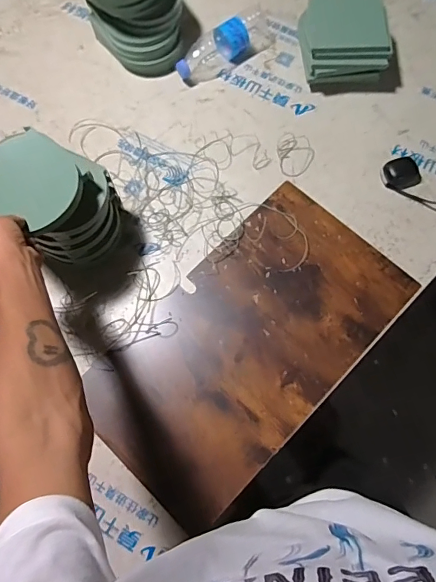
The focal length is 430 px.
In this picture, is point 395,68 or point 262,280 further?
point 395,68

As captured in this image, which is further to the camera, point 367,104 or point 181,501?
point 367,104

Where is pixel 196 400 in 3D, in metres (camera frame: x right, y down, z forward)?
(-0.035, 0.184, 0.717)

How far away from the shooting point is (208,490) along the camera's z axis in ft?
2.195

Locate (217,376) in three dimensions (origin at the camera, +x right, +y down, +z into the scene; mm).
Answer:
(0, 147, 730)

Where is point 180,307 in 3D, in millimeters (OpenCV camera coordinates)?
(-66, 31, 775)

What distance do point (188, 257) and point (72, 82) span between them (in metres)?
0.478

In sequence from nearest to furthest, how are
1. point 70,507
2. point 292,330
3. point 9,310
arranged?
point 70,507, point 9,310, point 292,330

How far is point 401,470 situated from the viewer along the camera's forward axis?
1423 mm

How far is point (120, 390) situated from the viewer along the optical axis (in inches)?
28.84

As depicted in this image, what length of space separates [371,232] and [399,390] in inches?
35.28

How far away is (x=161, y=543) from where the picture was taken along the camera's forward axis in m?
0.646

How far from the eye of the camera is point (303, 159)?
86.1 centimetres

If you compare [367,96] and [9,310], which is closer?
[9,310]

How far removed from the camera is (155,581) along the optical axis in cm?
29.5

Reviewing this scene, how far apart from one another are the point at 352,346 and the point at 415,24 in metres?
0.737

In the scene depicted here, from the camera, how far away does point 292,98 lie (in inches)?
36.12

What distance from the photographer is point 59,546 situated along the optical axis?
26.8cm

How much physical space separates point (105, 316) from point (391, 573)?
0.609 metres

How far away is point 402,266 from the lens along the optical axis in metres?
0.787

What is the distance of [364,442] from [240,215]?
3.384 ft

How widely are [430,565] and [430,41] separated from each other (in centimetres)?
103.6

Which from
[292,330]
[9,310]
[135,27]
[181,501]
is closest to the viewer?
[9,310]
